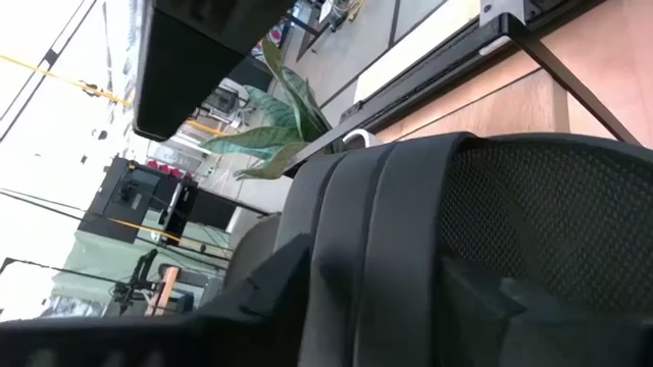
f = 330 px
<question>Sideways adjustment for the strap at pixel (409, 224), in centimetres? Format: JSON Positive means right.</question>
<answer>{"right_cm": 1.1}</answer>
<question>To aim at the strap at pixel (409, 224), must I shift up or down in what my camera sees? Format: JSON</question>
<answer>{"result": "up"}</answer>
